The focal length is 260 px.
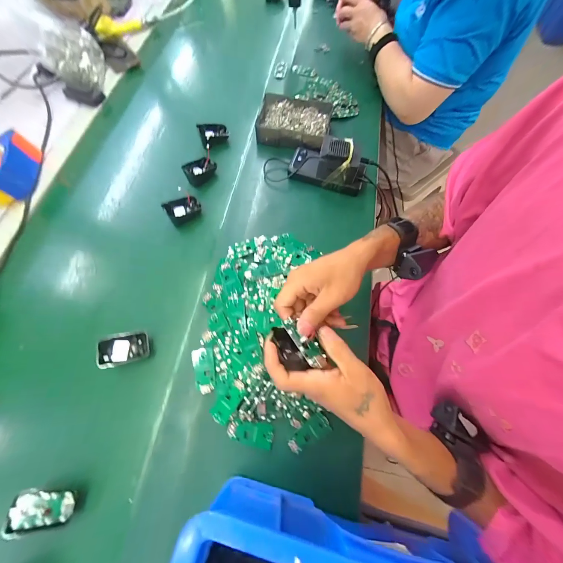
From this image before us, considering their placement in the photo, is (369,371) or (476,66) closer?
(369,371)

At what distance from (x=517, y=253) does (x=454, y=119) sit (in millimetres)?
663

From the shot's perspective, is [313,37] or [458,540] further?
[313,37]

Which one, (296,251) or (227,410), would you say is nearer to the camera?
(227,410)

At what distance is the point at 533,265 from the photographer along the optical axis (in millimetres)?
211

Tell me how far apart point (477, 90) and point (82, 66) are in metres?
0.994

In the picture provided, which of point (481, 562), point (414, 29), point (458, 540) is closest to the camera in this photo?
point (481, 562)

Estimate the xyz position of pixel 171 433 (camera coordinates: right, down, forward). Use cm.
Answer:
(-16.2, 22.4, 38.2)

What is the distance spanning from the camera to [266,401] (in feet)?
1.205

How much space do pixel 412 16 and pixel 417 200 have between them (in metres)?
0.472

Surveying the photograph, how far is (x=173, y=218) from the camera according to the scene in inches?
19.25

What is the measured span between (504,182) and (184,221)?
490 mm

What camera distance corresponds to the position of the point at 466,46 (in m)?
0.498

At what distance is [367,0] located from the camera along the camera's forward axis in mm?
625

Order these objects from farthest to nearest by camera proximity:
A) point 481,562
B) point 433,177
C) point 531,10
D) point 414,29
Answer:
point 433,177 > point 414,29 > point 531,10 > point 481,562

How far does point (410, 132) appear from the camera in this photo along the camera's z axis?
2.369 ft

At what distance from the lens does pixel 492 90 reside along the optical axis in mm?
638

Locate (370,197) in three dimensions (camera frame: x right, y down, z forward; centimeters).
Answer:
(19.5, -18.3, 56.6)

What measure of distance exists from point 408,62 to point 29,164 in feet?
2.823

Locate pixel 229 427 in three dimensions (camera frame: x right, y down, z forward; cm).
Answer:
(-7.5, 21.1, 37.4)

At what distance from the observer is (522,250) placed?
0.737 feet

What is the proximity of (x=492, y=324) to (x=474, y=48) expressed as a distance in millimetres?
575

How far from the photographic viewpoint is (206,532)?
0.734ft
